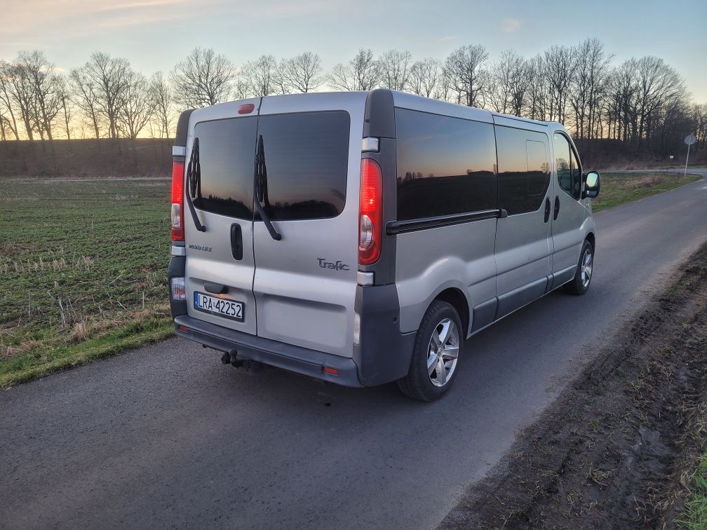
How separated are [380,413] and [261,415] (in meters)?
0.89

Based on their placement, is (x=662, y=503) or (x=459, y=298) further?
(x=459, y=298)

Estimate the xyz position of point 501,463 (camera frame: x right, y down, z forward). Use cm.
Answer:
(91, 122, 312)

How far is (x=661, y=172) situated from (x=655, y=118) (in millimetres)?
33160

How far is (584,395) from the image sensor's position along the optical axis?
13.0 feet

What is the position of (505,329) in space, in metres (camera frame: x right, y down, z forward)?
(1.69, 0.72, 5.65)

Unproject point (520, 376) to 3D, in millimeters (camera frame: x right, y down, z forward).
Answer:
(1452, 971, 4418)

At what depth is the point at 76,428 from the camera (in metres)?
3.57

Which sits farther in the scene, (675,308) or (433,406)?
(675,308)

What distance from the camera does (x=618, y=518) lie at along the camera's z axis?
262 cm

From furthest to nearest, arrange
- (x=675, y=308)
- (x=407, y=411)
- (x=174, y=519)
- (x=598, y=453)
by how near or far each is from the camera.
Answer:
(x=675, y=308)
(x=407, y=411)
(x=598, y=453)
(x=174, y=519)

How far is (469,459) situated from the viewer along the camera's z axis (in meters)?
3.19

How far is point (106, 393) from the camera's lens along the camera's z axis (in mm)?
4086

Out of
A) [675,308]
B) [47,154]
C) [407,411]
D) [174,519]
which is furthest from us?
[47,154]

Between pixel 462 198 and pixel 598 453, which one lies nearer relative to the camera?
pixel 598 453

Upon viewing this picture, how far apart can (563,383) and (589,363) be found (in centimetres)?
56

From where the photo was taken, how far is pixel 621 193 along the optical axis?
24250mm

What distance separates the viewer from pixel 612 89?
71312mm

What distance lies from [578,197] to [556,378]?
300cm

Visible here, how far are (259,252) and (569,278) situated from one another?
4361mm

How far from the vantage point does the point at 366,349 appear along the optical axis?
10.9 ft

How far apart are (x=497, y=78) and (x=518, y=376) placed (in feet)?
246

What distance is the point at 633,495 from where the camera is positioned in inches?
110
